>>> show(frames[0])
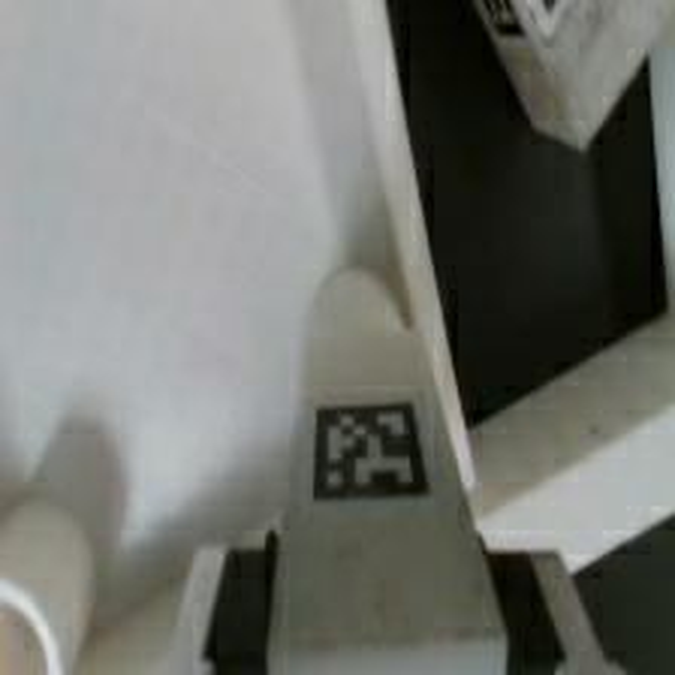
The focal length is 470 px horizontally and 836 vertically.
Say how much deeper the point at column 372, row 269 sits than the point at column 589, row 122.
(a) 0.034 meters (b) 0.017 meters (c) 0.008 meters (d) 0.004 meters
(a) 0.034 meters
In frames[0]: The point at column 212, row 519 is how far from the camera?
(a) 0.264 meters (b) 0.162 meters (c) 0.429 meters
(b) 0.162 meters
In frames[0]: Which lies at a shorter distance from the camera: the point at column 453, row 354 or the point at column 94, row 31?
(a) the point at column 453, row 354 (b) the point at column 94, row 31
(b) the point at column 94, row 31
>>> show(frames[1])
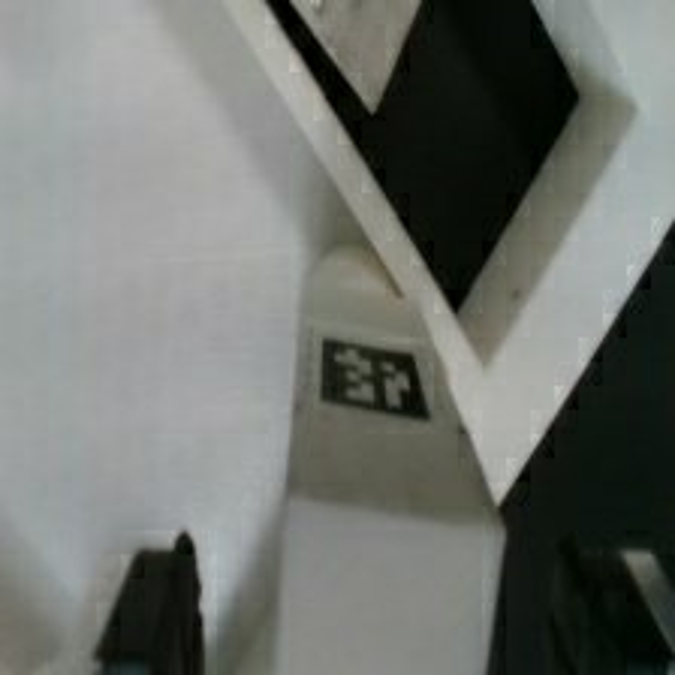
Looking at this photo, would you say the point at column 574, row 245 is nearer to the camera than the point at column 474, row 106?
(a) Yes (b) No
(a) Yes
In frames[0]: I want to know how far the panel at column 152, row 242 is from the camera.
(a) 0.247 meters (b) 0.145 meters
(b) 0.145 meters
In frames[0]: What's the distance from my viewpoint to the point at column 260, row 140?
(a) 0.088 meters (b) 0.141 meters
(b) 0.141 meters
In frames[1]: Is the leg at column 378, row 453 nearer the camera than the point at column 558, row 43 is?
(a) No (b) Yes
(b) Yes
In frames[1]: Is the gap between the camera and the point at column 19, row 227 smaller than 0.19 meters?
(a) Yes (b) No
(a) Yes
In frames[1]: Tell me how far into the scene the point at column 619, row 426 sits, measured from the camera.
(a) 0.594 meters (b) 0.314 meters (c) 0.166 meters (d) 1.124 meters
(c) 0.166 meters
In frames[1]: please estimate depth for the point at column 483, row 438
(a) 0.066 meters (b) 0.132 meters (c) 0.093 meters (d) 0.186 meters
(b) 0.132 meters
